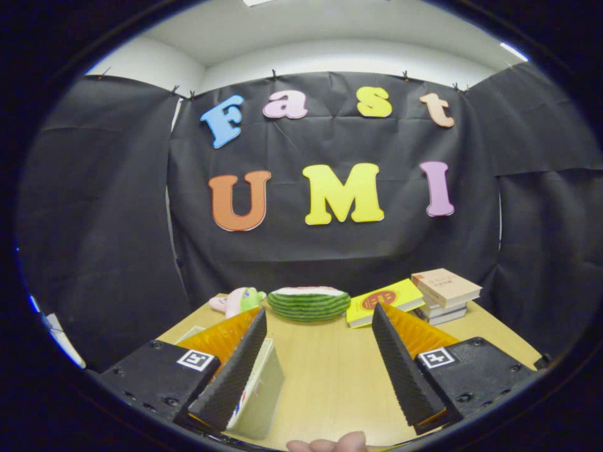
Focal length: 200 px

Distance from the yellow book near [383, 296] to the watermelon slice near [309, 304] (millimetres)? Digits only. 248
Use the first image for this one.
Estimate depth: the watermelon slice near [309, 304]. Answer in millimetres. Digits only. 609
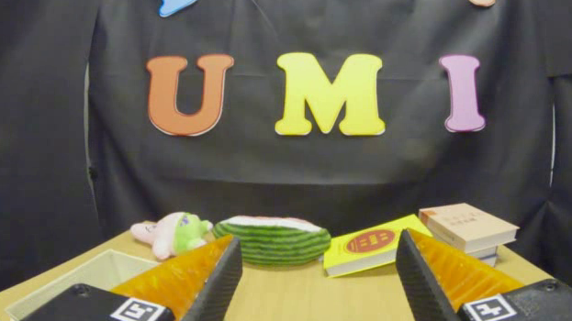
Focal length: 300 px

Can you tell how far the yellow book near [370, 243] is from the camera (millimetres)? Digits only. 648
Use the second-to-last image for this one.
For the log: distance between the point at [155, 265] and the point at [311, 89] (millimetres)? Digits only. 1342
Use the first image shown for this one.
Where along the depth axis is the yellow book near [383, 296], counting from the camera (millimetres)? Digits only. 594
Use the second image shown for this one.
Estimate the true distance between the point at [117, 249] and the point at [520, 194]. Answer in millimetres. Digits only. 1259
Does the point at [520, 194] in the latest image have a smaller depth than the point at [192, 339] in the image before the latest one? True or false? False.
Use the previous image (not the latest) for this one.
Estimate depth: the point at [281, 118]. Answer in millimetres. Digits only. 853
